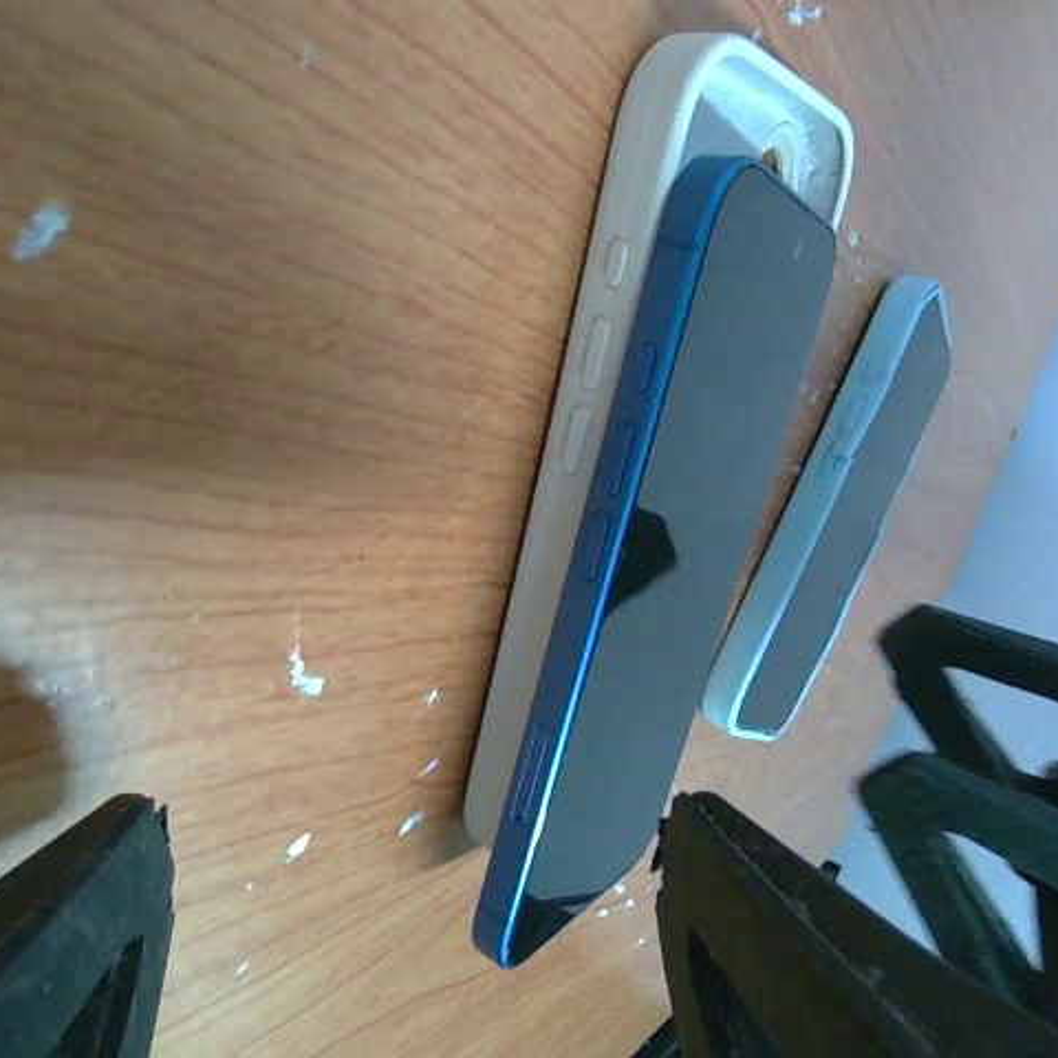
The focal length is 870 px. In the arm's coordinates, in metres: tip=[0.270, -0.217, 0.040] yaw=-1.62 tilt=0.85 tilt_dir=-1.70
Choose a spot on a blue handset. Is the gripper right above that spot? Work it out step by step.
Blue handset: at (622, 552)
Where the gripper would land: (233, 721)
Error right in the image ~ 0.062 m
Error up in the image ~ 0.008 m
Image right, in the arm's axes = (cos(yaw), sin(yaw)) = (cos(-1.62), sin(-1.62)) = (-0.049, -0.999)
Image up, in the arm's axes = (-sin(yaw), cos(yaw)) = (0.999, -0.049)
Move = error right * image right + error up * image up = 0.062 * (-0.049, -0.999) + 0.008 * (0.999, -0.049) = (0.005, -0.062) m
Goal = tip + move = (0.270, -0.217) + (0.005, -0.062) = (0.275, -0.279) m
Length of the move = sqrt(0.005**2 + (-0.062)**2) = 0.062 m
Lined up (within 0.02 m)? 0.062 >= 0.02, so no
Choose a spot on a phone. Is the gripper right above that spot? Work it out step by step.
Phone: at (741, 263)
Where the gripper would land: (233, 721)
Error right in the image ~ 0.090 m
Error up in the image ~ 0.048 m
Image right, in the arm's axes = (cos(yaw), sin(yaw)) = (cos(-1.62), sin(-1.62)) = (-0.049, -0.999)
Image up, in the arm's axes = (-sin(yaw), cos(yaw)) = (0.999, -0.049)
Move = error right * image right + error up * image up = 0.090 * (-0.049, -0.999) + 0.048 * (0.999, -0.049) = (0.044, -0.092) m
Goal = tip + move = (0.270, -0.217) + (0.044, -0.092) = (0.314, -0.309) m
Length of the move = sqrt(0.044**2 + (-0.092)**2) = 0.102 m
Lined up (within 0.02 m)? 0.102 >= 0.02, so no
